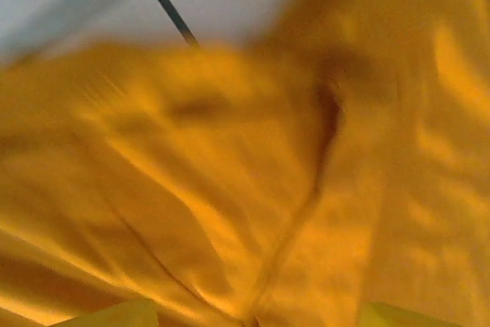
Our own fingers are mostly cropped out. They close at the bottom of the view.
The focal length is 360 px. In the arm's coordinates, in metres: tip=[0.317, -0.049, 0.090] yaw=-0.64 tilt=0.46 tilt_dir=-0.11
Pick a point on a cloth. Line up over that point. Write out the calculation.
Cloth: at (307, 174)
Where the gripper would land: (190, 228)
Error right in the image ~ 0.056 m
Error up in the image ~ 0.020 m
Image right, in the arm's axes = (cos(yaw), sin(yaw)) = (cos(-0.64), sin(-0.64)) = (0.802, -0.597)
Image up, in the arm's axes = (-sin(yaw), cos(yaw)) = (0.597, 0.802)
Move = error right * image right + error up * image up = 0.056 * (0.802, -0.597) + 0.020 * (0.597, 0.802) = (0.057, -0.017) m
Target = tip + move = (0.317, -0.049) + (0.057, -0.017) = (0.374, -0.066) m
Length of the move = sqrt(0.057**2 + (-0.017)**2) = 0.059 m
Lined up before the move (within 0.02 m)? 0.059 >= 0.02, so no
